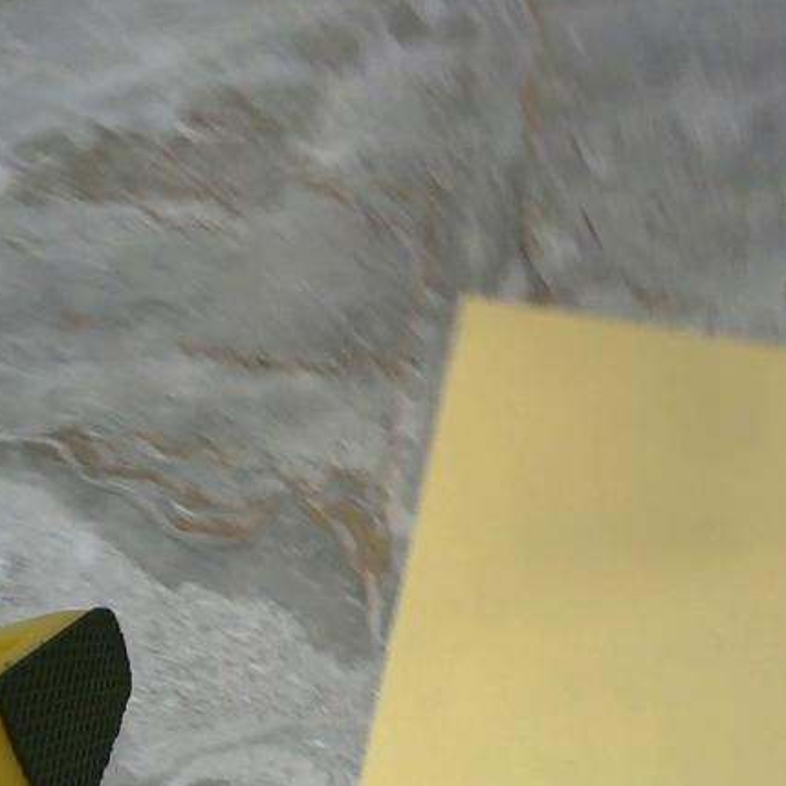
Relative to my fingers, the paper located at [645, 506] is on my right.
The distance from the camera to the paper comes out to 18 cm.
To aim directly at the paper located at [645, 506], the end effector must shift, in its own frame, down.
